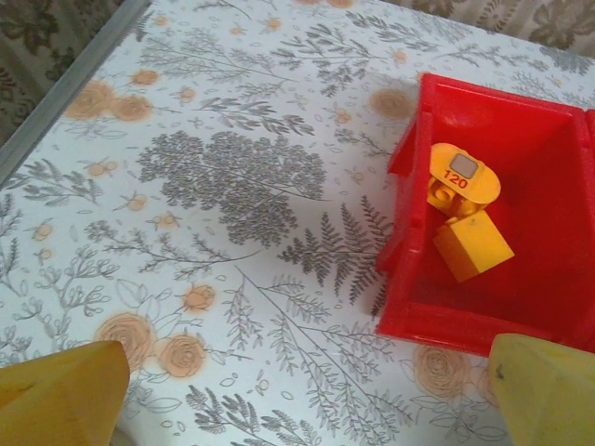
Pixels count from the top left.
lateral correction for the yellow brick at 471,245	right
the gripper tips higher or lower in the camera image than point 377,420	higher
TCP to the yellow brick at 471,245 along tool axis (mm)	152
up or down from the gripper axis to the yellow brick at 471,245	down
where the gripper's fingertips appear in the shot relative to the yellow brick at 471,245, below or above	below
